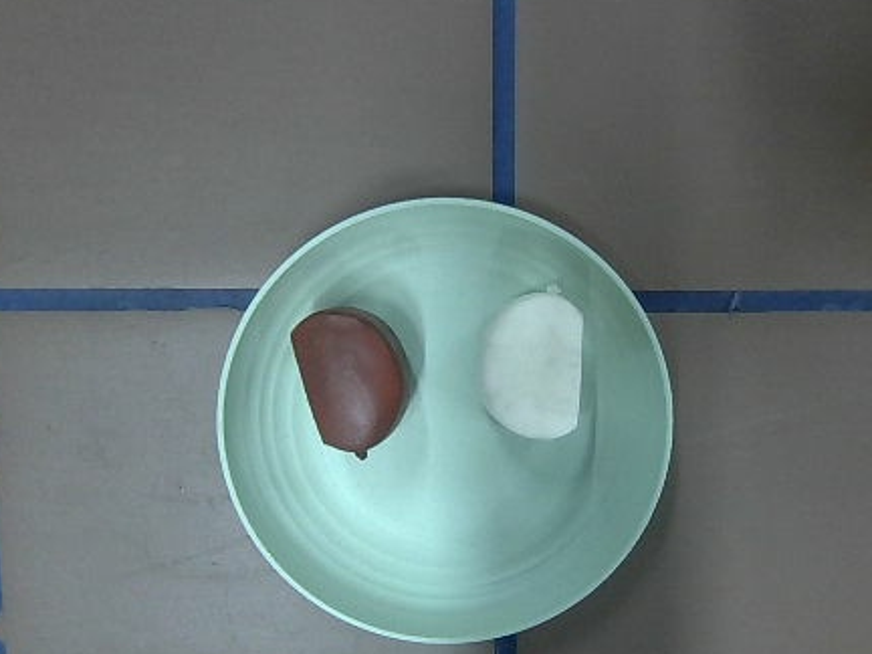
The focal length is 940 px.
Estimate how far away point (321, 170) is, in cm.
41.9
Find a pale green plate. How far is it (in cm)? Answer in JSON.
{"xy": [467, 531], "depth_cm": 44.4}
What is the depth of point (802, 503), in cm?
45.6
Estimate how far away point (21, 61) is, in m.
0.403
